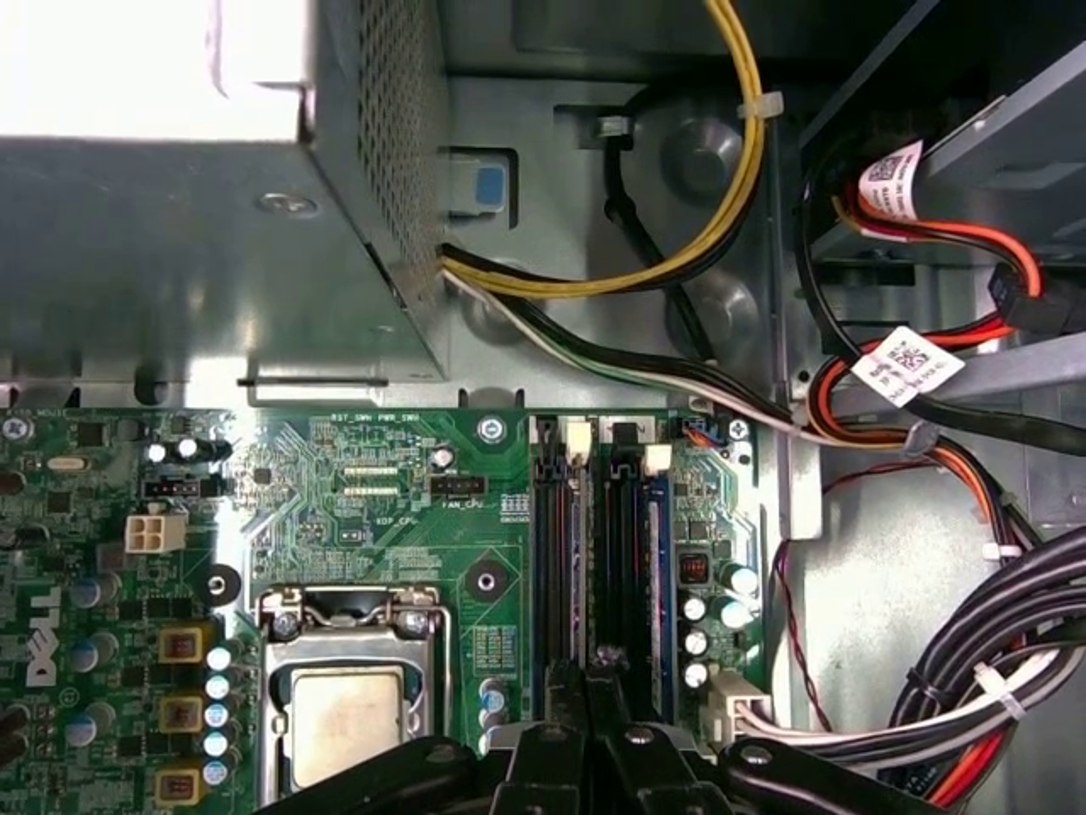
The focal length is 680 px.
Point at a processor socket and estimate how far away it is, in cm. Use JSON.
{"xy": [350, 703], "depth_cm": 18.1}
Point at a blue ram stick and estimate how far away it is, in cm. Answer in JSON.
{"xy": [659, 562], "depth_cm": 17.9}
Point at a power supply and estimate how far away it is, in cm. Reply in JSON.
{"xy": [168, 168], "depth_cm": 5.9}
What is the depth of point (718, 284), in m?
0.214
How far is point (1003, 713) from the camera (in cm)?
14.0
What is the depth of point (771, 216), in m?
0.215
